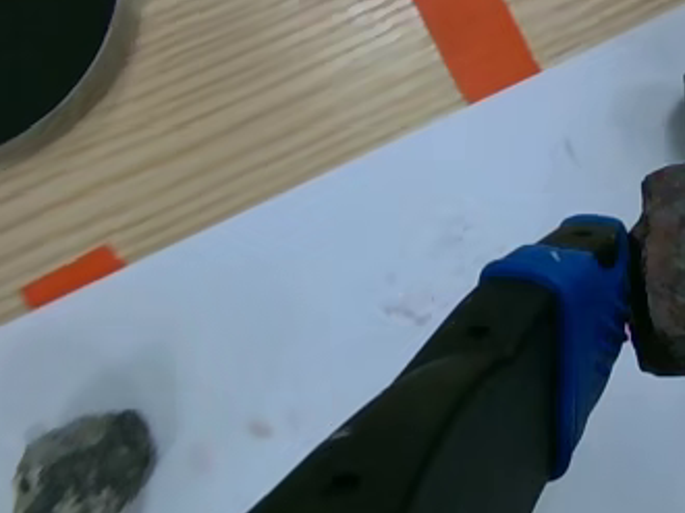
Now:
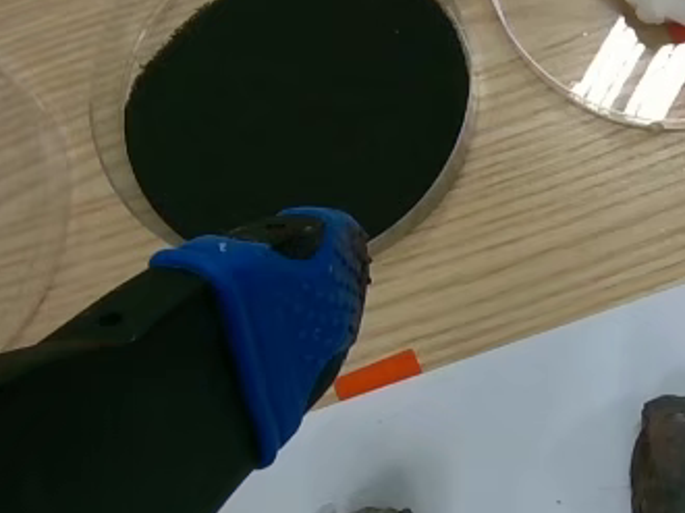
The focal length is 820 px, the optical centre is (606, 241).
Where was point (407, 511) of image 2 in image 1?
[130, 412]
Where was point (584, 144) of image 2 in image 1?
[271, 4]
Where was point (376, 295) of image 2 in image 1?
[54, 192]
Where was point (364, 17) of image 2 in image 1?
out of view
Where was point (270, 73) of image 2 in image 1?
out of view
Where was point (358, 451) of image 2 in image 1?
[62, 360]
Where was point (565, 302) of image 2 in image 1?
[274, 172]
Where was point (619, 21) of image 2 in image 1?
out of view
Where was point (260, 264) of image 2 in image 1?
on the gripper
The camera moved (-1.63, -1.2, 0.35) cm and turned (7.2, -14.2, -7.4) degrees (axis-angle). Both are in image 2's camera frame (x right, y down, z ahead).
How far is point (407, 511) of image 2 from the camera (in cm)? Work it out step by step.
Match in image 1: (130, 412)
Lens distortion: small
With the camera's turn undone = (130, 412) rotated by (-7.2, 14.2, 7.4) degrees = (340, 452)
Parallax in x = 340 - 407 = -67 px
Pixels from centre = 340 - 606 = -266 px
Depth = (focal length * move right - pixels from centre * move ahead) / parallax = (820 * (-1.63) - (-266) * 0.35) / (-67) = (-1336.6 - (-93.1)) / (-67) = -1243.5 / (-67) = 18.6 cm
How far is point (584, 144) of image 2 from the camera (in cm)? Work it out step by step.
Match in image 1: (271, 4)
Lens distortion: small
With the camera's turn undone = (271, 4) rotated by (-7.2, 14.2, 7.4) degrees = (520, 99)
Parallax in x = 520 - 584 = -64 px
Pixels from centre = 520 - 606 = -86 px
Depth = (focal length * move right - pixels from centre * move ahead) / parallax = (820 * (-1.63) - (-86) * 0.35) / (-64) = (-1336.6 - (-30.1)) / (-64) = -1306.5 / (-64) = 20.4 cm
